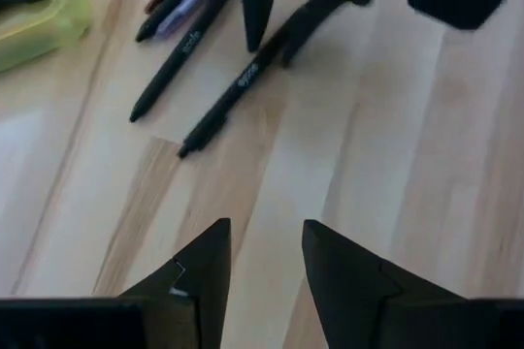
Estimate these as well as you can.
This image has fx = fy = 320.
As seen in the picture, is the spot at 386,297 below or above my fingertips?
below
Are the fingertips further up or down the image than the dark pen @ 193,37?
down
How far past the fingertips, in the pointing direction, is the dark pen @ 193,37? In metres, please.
0.152
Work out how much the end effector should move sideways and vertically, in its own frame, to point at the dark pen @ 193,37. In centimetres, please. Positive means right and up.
[-4.3, 7.4]
